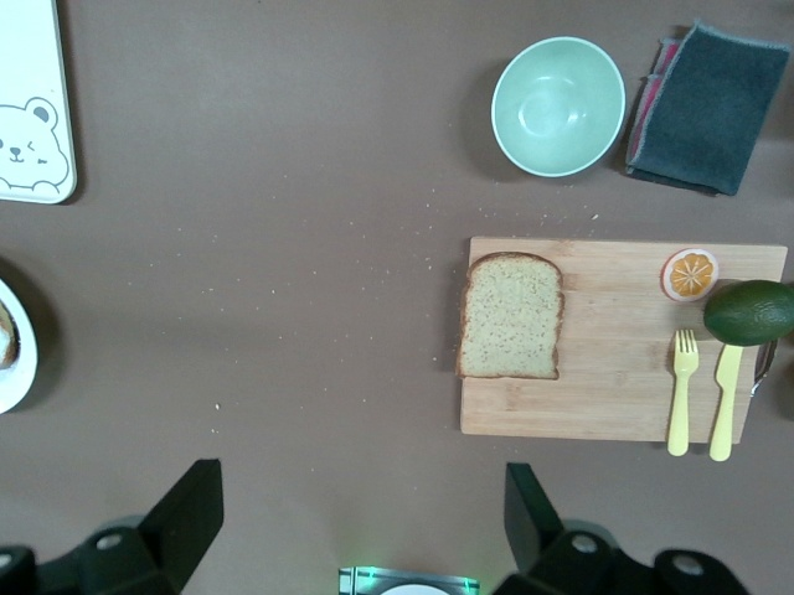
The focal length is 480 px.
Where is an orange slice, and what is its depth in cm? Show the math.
Pixel: (690, 273)
Edges: (663, 274), (717, 274)
Span in the image = 717 - 663 = 54 px
True span ~ 5.7 cm
Distance = focal length * true span / span in the image = 480 * 5.7 / 54 = 50.7 cm
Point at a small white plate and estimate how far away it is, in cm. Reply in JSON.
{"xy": [17, 377], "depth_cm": 58.2}
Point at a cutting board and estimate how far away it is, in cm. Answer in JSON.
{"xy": [611, 393], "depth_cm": 55.2}
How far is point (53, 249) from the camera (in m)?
0.56
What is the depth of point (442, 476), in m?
0.61
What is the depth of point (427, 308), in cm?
55.2
